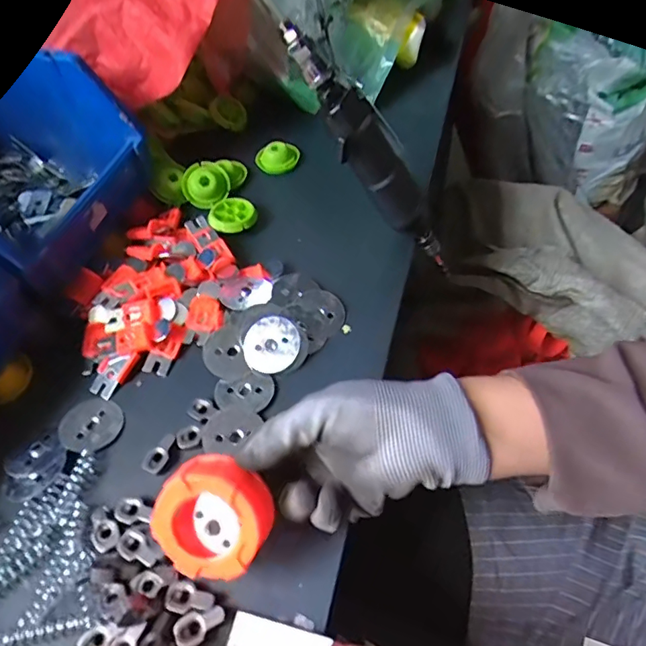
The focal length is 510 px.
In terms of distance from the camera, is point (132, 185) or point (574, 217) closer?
point (132, 185)

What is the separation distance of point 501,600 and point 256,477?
25.7 cm

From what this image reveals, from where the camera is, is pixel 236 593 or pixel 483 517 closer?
pixel 236 593

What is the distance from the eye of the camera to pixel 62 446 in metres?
0.38

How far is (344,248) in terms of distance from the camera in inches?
19.61

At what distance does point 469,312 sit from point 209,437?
18.19 inches

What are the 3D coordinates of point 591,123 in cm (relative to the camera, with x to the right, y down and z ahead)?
(48.1, -35.6, 90.3)

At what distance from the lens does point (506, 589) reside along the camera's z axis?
1.359 ft

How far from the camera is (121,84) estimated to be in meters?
0.52

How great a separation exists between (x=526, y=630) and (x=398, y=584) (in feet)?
0.40

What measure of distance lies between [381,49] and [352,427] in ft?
1.66

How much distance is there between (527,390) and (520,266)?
388 mm

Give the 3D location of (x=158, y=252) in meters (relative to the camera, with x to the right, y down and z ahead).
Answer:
(-0.154, -0.066, 0.473)

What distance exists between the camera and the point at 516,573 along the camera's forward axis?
0.42m

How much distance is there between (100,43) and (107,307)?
0.27 metres

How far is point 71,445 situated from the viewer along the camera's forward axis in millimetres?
382

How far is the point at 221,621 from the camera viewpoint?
30.4 centimetres

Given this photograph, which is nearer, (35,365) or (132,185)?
(35,365)

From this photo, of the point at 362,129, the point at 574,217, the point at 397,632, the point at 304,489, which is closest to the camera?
the point at 304,489

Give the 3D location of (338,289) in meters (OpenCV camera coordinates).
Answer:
(0.015, -0.035, 0.515)

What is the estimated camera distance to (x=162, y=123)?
1.956 ft

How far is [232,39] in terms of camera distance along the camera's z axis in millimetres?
592

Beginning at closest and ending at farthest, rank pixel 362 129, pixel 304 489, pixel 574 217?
pixel 304 489
pixel 362 129
pixel 574 217
